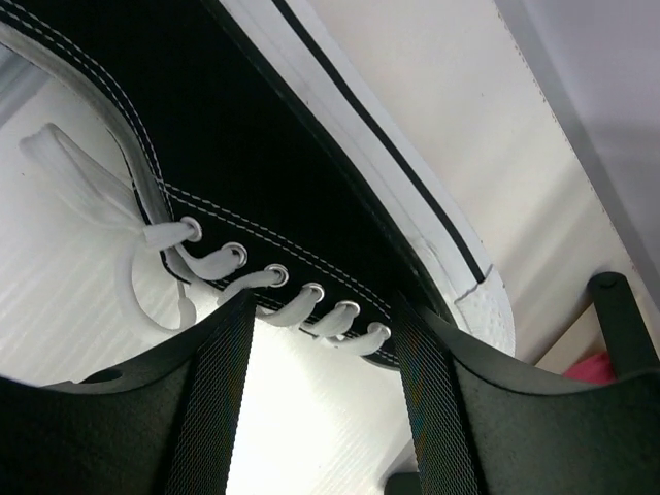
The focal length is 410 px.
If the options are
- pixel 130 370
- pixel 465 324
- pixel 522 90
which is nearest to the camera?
pixel 130 370

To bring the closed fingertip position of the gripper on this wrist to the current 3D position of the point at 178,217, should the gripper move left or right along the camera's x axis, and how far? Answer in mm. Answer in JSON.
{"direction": "left", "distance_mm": 47}

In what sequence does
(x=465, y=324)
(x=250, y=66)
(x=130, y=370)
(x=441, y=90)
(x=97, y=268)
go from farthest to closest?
(x=441, y=90)
(x=97, y=268)
(x=465, y=324)
(x=250, y=66)
(x=130, y=370)

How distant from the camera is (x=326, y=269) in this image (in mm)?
137

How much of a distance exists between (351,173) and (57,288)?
0.456 feet

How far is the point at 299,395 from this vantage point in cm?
23.2

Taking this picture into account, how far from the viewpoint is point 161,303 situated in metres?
0.19

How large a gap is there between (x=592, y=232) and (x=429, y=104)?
17.6cm

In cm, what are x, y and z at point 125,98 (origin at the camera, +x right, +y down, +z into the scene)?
(-6.1, -4.5, 11.9)

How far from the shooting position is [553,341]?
0.31 meters

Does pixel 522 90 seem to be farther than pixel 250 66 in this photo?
Yes

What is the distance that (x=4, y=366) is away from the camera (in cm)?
16.9

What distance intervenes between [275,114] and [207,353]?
66 millimetres

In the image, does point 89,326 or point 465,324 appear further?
point 89,326

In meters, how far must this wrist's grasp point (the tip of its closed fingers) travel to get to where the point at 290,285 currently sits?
0.01

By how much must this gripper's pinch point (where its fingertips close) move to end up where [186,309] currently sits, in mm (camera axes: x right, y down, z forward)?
(-66, 11, 45)

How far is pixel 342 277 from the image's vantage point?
13.9cm

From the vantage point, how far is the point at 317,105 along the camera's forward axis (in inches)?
4.29

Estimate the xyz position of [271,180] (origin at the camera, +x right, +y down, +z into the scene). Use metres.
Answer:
(-0.018, -0.021, 0.125)

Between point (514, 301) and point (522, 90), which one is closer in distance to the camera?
point (522, 90)

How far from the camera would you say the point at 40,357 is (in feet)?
0.57

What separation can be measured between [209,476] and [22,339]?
129 millimetres

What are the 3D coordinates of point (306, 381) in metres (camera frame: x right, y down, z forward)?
(-0.014, 0.075, 0.231)

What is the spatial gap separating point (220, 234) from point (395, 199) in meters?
0.06

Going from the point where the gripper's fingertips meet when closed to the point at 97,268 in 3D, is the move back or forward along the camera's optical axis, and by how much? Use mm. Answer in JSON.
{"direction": "forward", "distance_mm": 25}

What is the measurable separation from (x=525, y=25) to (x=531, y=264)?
0.15 m

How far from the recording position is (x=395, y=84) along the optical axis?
212mm
